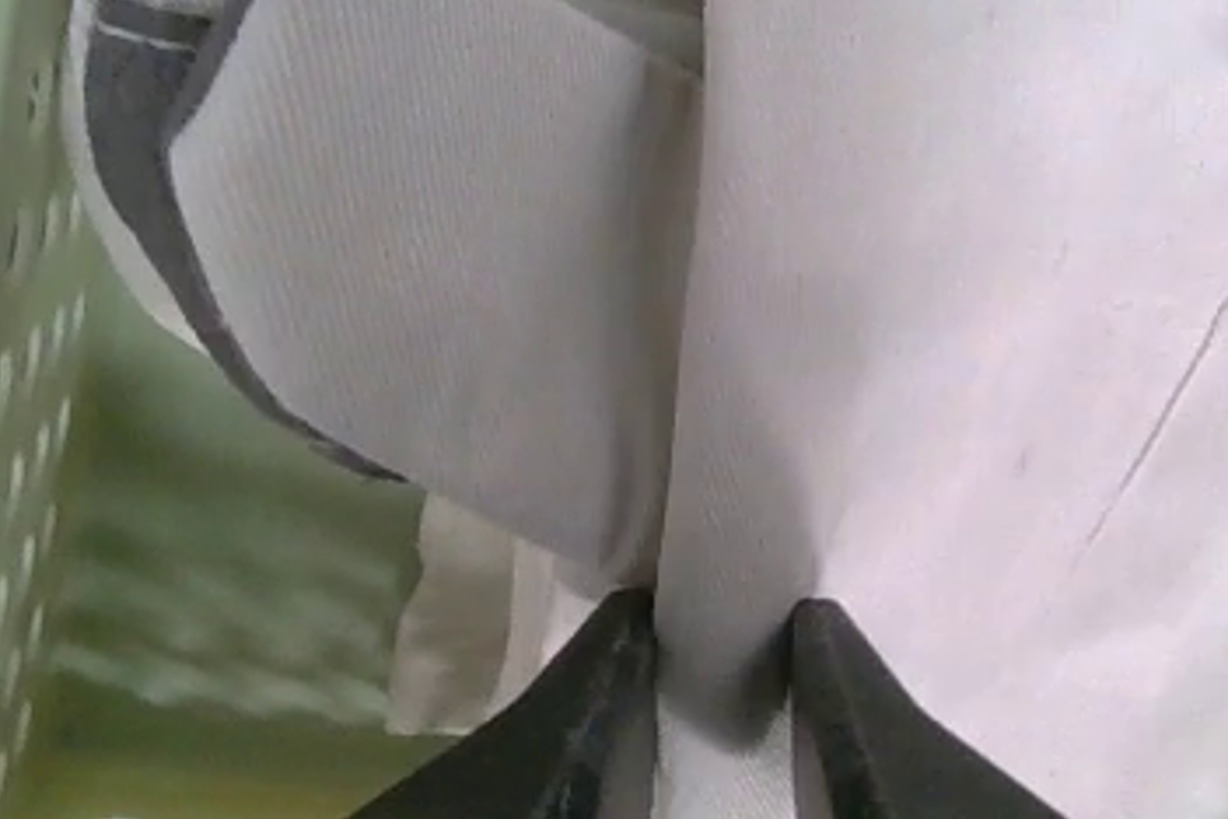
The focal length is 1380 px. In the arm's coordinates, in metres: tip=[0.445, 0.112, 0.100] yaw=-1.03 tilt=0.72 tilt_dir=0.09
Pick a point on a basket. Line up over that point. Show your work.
Basket: pixel (138, 600)
Going straight down, the gripper lands at: (722, 625)
Offset right in the image ≈ -0.065 m
Offset up in the image ≈ -0.018 m
Image right, in the arm's axes = (cos(yaw), sin(yaw)) = (cos(-1.03), sin(-1.03)) = (0.515, -0.857)
Image up, in the arm's axes = (-sin(yaw), cos(yaw)) = (0.857, 0.515)
Move = offset right × image right + offset up × image up = -0.065 × (0.515, -0.857) + (-0.018) × (0.857, 0.515) = (-0.049, 0.046) m
Target = tip + move = (0.445, 0.112) + (-0.049, 0.046) = (0.396, 0.158) m
Length of the move = √((-0.049)² + 0.046²) = 0.067 m
Lined up to begin with (within 0.02 m)? 0.067 ≥ 0.02, so no
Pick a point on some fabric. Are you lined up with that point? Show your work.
Fabric: pixel (1086, 134)
Going straight down, the gripper lands at: (722, 625)
Offset right in the image ≈ 0.051 m
Offset up in the image ≈ 0.051 m
Image right, in the arm's axes = (cos(yaw), sin(yaw)) = (cos(-1.03), sin(-1.03)) = (0.515, -0.857)
Image up, in the arm's axes = (-sin(yaw), cos(yaw)) = (0.857, 0.515)
Move = offset right × image right + offset up × image up = 0.051 × (0.515, -0.857) + 0.051 × (0.857, 0.515) = (0.070, -0.017) m
Target = tip + move = (0.445, 0.112) + (0.070, -0.017) = (0.515, 0.095) m
Length of the move = √(0.070² + (-0.017)²) = 0.072 m
Lined up (within 0.02 m)? 0.072 ≥ 0.02, so no
